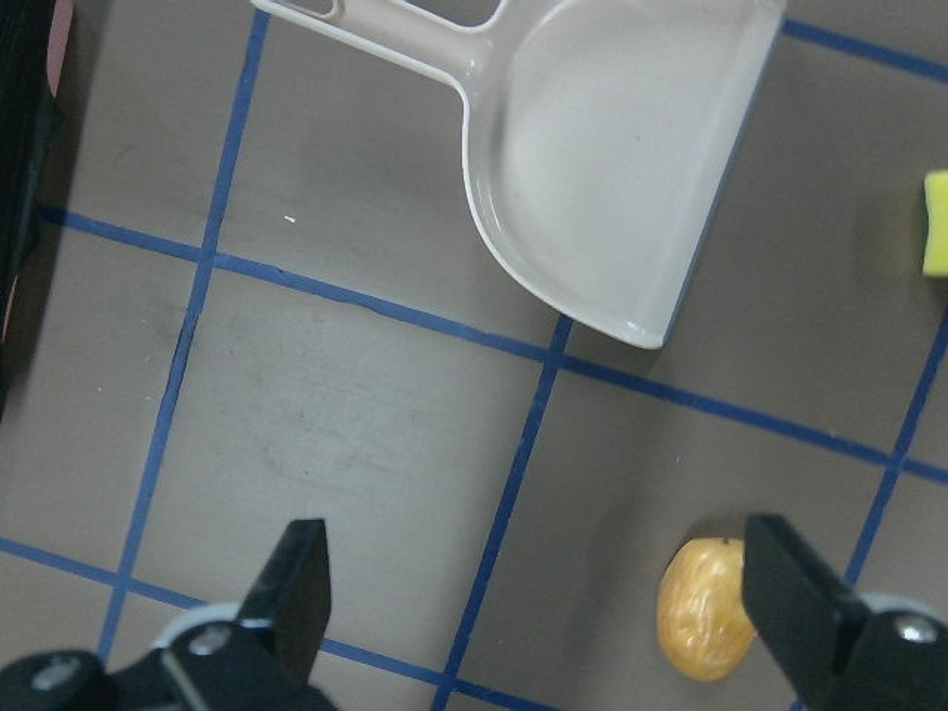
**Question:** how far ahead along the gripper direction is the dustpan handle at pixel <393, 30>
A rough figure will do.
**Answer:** about 28 centimeters

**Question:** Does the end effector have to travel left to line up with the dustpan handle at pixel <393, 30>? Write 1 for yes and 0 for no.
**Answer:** 1

